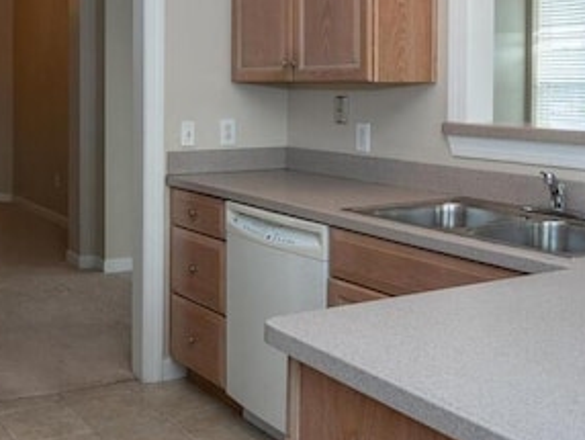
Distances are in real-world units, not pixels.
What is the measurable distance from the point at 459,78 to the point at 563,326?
5.69ft

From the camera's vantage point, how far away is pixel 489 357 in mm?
1193

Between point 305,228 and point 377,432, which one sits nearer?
point 377,432

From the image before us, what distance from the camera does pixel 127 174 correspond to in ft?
17.9

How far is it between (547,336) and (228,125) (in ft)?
8.26

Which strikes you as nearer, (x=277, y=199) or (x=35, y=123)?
(x=277, y=199)

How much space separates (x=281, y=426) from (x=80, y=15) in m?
3.60

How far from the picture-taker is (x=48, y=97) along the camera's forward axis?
24.3 ft

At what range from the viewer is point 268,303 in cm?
291

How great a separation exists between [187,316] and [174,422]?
0.44 metres

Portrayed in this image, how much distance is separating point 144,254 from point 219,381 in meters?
0.64

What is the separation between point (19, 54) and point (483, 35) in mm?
6383

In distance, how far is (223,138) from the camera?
3649 millimetres

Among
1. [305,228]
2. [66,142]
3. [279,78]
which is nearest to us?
[305,228]

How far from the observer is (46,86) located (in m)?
7.44

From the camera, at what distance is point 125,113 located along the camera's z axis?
538 cm

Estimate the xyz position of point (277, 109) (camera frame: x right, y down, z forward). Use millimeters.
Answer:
(-72, -508, 3779)

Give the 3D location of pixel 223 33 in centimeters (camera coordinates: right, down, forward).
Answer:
(-30, -82, 359)

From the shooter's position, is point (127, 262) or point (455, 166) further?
point (127, 262)

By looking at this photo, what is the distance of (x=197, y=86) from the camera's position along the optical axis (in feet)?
11.6

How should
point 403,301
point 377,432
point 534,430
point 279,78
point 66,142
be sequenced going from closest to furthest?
point 534,430
point 377,432
point 403,301
point 279,78
point 66,142

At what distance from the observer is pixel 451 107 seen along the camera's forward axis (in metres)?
2.98

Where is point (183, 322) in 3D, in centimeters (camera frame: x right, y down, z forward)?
(-46, 42, 347)
